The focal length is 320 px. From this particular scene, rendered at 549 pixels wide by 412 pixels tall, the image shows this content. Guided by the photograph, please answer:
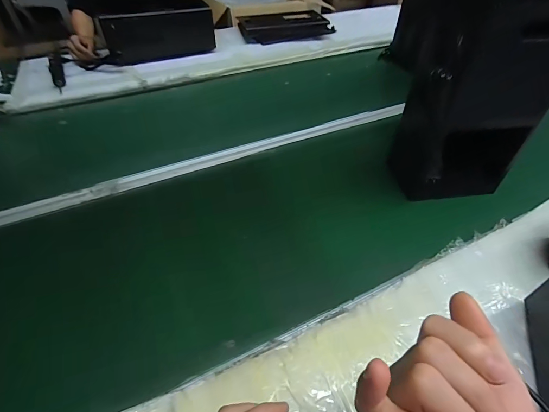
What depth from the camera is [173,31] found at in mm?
1096

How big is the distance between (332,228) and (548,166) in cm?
130.8

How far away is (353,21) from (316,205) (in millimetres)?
974

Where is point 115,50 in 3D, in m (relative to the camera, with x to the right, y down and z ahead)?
(-0.503, -0.490, 1.021)

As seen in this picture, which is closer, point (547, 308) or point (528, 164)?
point (547, 308)

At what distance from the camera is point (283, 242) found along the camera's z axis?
854 mm

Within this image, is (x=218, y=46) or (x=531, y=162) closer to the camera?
(x=218, y=46)

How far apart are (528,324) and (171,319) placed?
0.67 meters

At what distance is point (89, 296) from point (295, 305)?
46.0 cm

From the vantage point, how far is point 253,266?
2.735ft

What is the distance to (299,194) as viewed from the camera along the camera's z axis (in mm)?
854

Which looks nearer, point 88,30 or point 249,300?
point 249,300

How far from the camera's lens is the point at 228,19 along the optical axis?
145.7 centimetres

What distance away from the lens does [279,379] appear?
39.7 cm

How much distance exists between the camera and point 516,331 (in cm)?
44.5

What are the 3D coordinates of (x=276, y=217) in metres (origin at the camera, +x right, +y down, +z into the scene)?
(0.007, 0.032, 0.861)

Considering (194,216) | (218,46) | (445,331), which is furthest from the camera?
(218,46)

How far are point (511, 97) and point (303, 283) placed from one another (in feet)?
1.90

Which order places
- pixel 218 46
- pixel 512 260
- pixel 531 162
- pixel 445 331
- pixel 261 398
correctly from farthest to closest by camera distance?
pixel 531 162
pixel 218 46
pixel 512 260
pixel 261 398
pixel 445 331

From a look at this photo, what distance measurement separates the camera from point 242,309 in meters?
0.80

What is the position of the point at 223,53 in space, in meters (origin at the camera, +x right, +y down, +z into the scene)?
(-0.188, -0.561, 1.184)

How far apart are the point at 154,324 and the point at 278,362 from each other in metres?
0.42

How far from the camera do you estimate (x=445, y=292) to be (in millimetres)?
481
